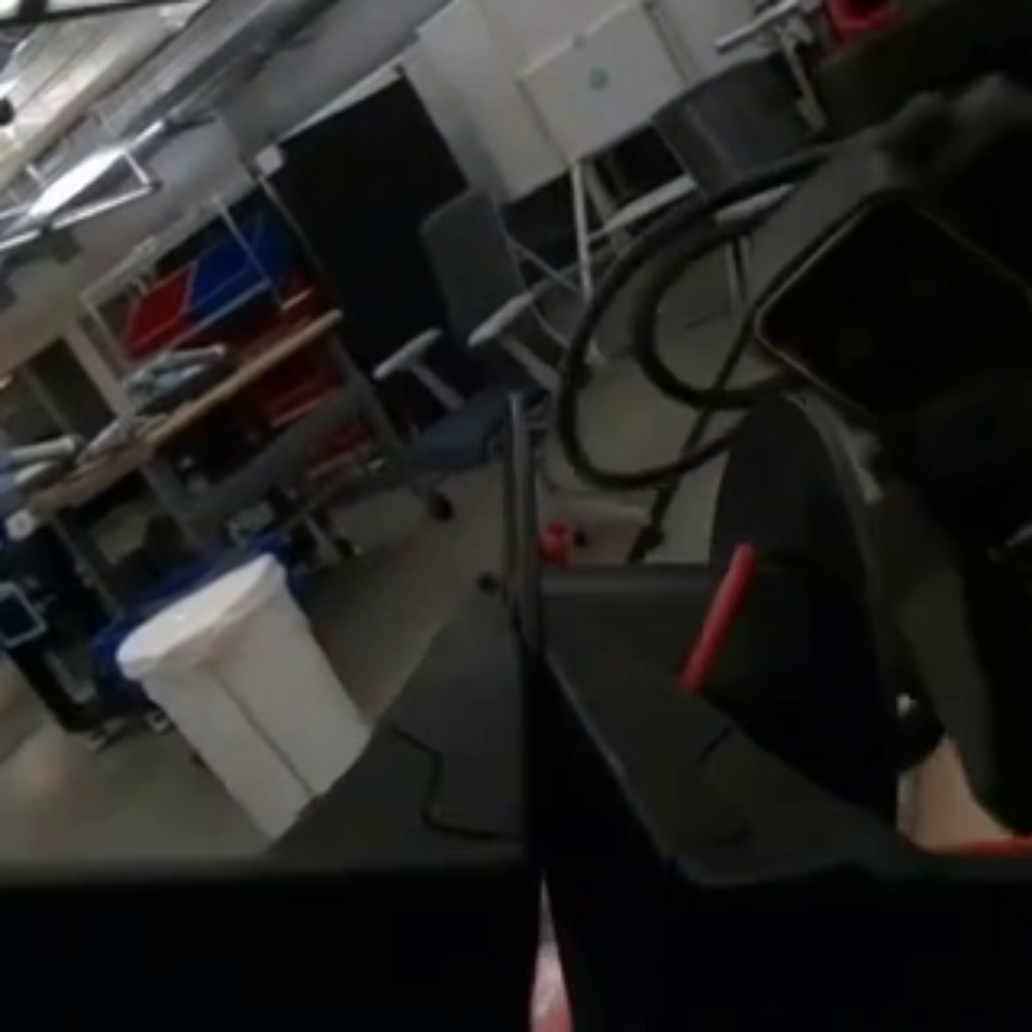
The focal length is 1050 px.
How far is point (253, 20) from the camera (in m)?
5.24
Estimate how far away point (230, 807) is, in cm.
296.5
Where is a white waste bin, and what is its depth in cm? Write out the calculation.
Location: (227, 662)
Opposite edges: (194, 743), (313, 639)
Size in pixels = √((313 − 194)² + (743 − 639)²) = 158 px
Physical size ≈ 38.0 cm
Distance from the camera = focal length × physical size / size in pixels = 1050 × 38.0 / 158 = 252.5 cm
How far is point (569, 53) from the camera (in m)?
4.51
